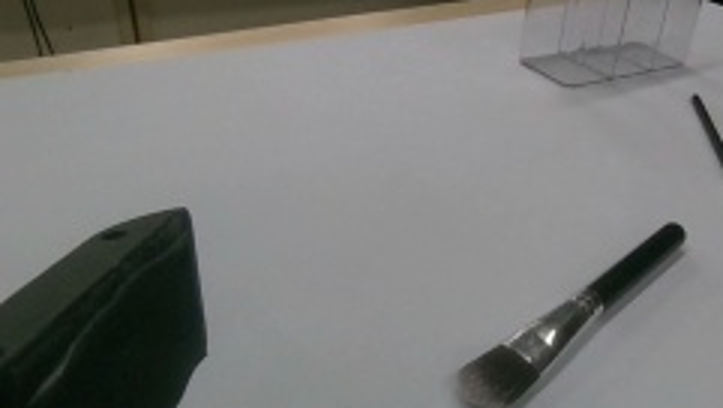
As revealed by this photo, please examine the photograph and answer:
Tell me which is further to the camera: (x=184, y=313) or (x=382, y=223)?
(x=382, y=223)

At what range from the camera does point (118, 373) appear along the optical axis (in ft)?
0.243

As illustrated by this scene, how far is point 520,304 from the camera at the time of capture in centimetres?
25.6

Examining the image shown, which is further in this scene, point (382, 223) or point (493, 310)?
point (382, 223)

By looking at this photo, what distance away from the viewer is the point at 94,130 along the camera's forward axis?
1.214ft

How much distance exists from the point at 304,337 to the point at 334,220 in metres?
0.073

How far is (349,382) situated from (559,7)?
1.013 ft

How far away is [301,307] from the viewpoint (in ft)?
0.837

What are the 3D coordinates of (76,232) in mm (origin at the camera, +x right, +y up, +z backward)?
(-120, -12, -294)

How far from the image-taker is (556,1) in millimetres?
425

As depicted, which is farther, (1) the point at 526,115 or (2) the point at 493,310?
(1) the point at 526,115

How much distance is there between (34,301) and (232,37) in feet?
1.701

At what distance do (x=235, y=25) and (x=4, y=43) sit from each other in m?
0.485

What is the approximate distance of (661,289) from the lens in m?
0.262

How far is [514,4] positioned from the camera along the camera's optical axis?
0.670m

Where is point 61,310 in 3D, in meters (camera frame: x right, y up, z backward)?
(-0.029, -0.010, -0.069)

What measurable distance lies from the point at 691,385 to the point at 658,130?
211mm

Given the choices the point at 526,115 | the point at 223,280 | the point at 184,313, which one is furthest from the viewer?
the point at 526,115

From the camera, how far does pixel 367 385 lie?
22.3 cm

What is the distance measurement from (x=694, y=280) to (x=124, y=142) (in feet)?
0.954

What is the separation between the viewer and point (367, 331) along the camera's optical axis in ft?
0.803

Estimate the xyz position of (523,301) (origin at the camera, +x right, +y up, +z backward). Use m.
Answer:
(0.066, -0.039, -0.257)

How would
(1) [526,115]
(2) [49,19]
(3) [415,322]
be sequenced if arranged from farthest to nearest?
(2) [49,19] → (1) [526,115] → (3) [415,322]
